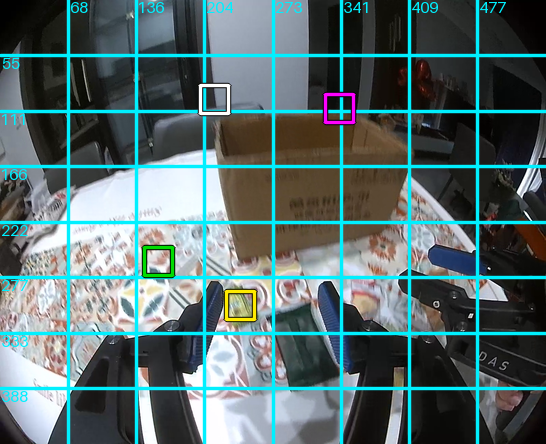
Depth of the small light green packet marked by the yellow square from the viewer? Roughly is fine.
23 centimetres
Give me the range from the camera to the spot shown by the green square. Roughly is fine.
29 centimetres
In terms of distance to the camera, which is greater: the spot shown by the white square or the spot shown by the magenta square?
the spot shown by the magenta square
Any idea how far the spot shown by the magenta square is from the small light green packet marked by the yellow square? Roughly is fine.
329 centimetres
